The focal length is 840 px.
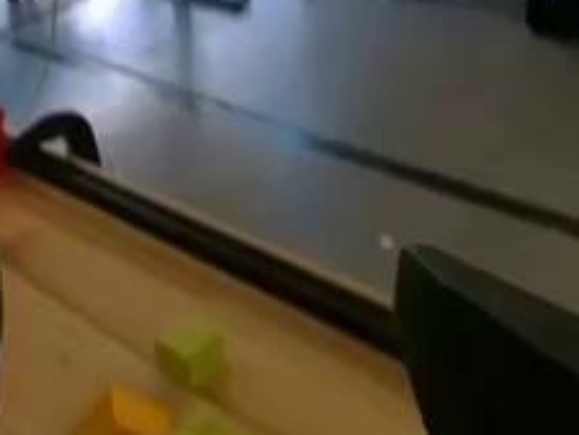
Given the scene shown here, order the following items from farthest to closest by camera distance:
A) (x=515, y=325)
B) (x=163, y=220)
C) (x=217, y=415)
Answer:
(x=163, y=220)
(x=217, y=415)
(x=515, y=325)

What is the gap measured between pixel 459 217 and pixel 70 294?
65.78 inches

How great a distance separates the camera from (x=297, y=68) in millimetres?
2933

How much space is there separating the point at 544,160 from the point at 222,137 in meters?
0.893

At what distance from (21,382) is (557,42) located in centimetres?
275.0

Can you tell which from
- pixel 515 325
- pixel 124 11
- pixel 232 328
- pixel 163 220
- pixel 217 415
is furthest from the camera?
pixel 124 11

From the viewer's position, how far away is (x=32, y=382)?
1.725 feet

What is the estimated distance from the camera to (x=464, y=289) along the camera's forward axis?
0.312 feet

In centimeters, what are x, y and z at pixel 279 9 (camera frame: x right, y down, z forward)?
(-4.5, -85.6, 341.1)

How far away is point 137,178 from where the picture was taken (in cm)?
236.5

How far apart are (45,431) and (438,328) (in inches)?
17.47

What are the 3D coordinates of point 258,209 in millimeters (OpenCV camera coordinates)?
(-87, -22, 2229)

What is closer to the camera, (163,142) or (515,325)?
(515,325)

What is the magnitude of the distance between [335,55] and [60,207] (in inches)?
95.32

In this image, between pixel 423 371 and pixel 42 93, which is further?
pixel 42 93

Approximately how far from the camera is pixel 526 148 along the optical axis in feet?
7.928

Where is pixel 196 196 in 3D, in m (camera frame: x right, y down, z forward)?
(-0.257, -0.057, 2.282)

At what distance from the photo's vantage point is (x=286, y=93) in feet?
9.138

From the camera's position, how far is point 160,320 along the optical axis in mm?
570

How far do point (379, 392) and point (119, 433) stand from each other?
0.505ft

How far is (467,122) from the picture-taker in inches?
100.68

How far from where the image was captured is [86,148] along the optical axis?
76.7 cm

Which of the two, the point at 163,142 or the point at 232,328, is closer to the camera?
the point at 232,328
